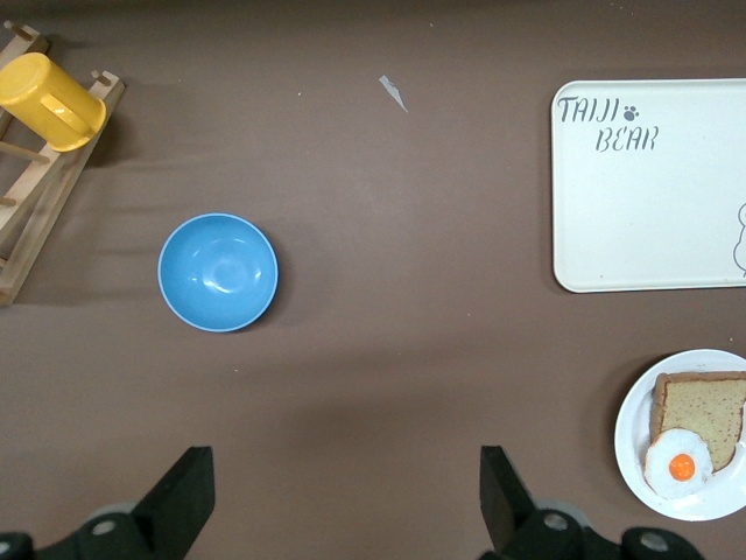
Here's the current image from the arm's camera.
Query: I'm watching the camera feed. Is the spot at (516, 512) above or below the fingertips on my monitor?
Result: Below.
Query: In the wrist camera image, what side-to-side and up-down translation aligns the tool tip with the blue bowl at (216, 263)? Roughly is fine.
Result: 184 mm to the left, 55 mm up.
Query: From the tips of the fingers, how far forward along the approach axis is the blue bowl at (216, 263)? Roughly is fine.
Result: About 386 mm.
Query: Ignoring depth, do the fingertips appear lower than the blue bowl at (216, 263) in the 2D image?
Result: Yes.
